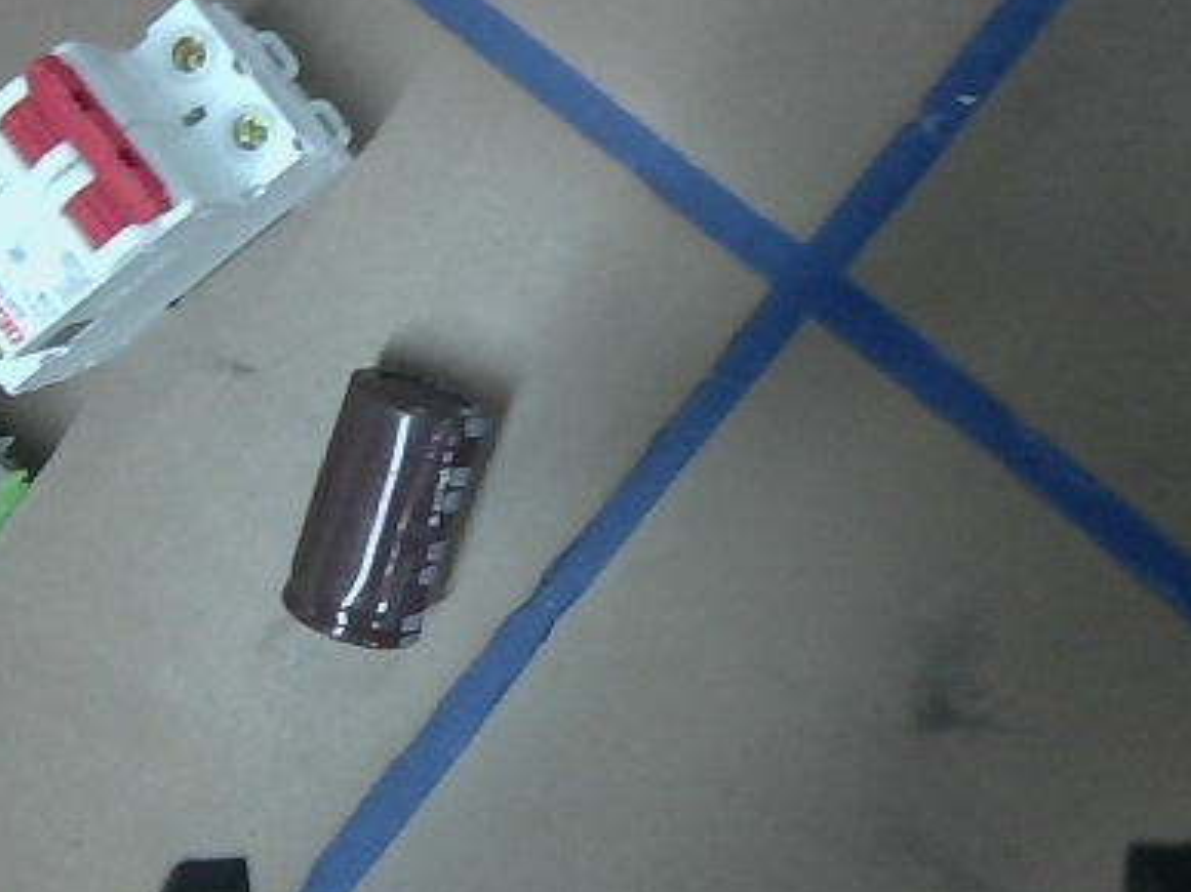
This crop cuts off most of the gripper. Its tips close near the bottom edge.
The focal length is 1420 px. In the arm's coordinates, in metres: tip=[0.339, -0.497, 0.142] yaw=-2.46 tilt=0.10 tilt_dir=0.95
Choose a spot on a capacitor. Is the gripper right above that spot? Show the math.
Capacitor: pixel (395, 478)
Spot straight below the gripper: (688, 554)
Gap right in the image ≈ -0.056 m
Gap up in the image ≈ 0.023 m
Image right, in the arm's axes = (cos(yaw), sin(yaw)) = (cos(-2.46), sin(-2.46)) = (-0.777, -0.630)
Image up, in the arm's axes = (-sin(yaw), cos(yaw)) = (0.630, -0.777)
Move = gap right × image right + gap up × image up = -0.056 × (-0.777, -0.630) + 0.023 × (0.630, -0.777) = (0.058, 0.017) m
Target = tip + move = (0.339, -0.497) + (0.058, 0.017) = (0.397, -0.480) m
Distance to move = √(0.058² + 0.017²) = 0.060 m
Lined up (within 0.02 m)? 0.060 ≥ 0.02, so no
